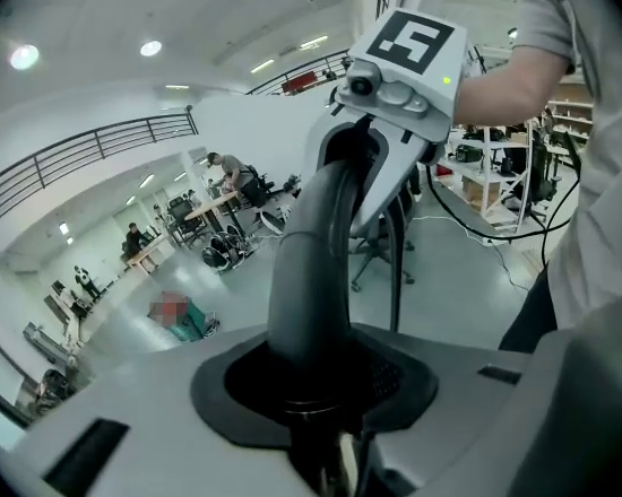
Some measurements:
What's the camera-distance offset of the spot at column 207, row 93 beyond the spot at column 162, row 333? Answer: Approximately 3.52 metres.
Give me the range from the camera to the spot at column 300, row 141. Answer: About 4.06 metres from the camera.
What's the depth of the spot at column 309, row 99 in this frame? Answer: 3.43 metres or so.
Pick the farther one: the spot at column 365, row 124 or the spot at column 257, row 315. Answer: The spot at column 257, row 315 is more distant.
